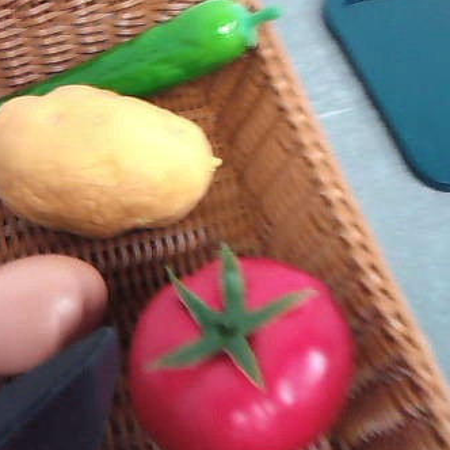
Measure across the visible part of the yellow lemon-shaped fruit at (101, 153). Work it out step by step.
Physical span ≈ 6.2 cm
Opposite edges: (82, 235), (116, 94)
Span in pixels = √((116 − 82)² + (235 − 94)²) = 145 px
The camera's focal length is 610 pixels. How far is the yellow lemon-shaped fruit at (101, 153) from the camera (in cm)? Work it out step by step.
Depth = focal length × physical span / span in pixels = 610 × 6.2 / 145 = 26.1 cm
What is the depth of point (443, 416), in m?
0.220
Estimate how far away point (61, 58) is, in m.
0.322
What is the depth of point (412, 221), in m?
0.337
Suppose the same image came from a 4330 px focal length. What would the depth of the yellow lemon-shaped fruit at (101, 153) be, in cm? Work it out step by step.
Depth = focal length × physical span / span in pixels = 4330 × 6.2 / 145 = 185.1 cm
